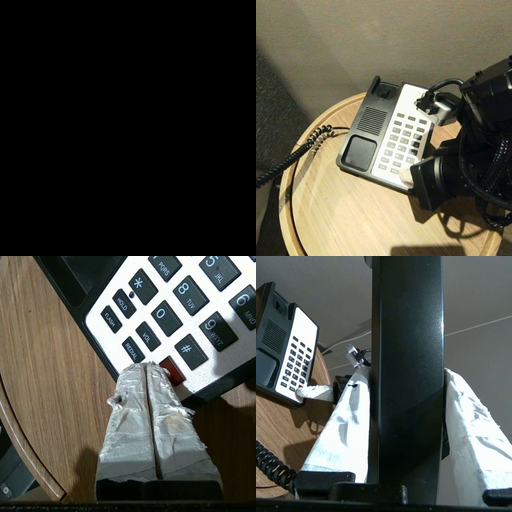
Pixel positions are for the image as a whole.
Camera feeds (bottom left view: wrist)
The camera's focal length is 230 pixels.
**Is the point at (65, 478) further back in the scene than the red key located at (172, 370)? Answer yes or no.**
yes

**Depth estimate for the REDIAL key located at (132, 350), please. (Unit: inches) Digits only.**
5.0

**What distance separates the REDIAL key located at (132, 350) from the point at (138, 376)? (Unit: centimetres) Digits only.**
2.3

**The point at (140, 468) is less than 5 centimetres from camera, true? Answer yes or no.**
no

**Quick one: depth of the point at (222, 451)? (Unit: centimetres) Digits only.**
14.9

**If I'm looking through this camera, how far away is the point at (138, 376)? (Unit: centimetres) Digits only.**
11.0

